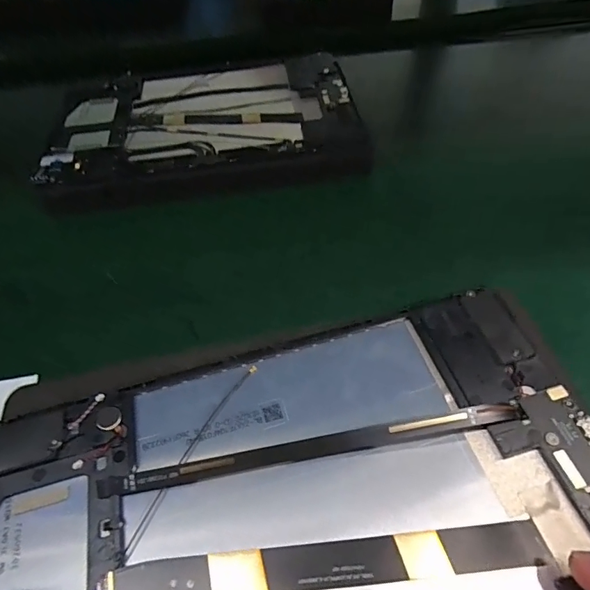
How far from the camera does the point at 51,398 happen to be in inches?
7.53

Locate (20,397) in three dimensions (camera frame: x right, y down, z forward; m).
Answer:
(-0.126, 0.047, 0.193)

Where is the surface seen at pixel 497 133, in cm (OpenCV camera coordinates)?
(29.5, -23.5, 61.6)

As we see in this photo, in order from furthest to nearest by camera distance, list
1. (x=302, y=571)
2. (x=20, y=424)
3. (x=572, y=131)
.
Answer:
(x=572, y=131) > (x=20, y=424) > (x=302, y=571)

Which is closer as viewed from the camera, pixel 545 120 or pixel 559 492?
pixel 559 492

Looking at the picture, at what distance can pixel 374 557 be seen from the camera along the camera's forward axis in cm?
14.5

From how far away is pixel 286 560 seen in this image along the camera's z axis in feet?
0.479

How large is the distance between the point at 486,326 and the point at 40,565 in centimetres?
19.8

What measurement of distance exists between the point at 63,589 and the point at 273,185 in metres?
0.248

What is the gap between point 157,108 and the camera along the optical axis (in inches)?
14.09

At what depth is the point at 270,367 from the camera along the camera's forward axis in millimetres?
192

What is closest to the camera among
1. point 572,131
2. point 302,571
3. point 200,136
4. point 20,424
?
point 302,571

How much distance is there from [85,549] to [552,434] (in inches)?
7.02

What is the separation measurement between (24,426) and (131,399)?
4.5 centimetres

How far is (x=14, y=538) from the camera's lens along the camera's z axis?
0.509 feet

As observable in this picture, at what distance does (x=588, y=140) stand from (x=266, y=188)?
0.505m

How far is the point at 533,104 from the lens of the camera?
597 mm

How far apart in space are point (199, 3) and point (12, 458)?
108.2 centimetres

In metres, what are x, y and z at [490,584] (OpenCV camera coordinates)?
(0.067, 0.100, 0.146)

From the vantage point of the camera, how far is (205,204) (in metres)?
0.291

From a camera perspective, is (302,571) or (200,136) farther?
(200,136)

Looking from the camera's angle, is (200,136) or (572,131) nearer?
(200,136)

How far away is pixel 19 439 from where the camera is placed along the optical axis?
6.88 inches
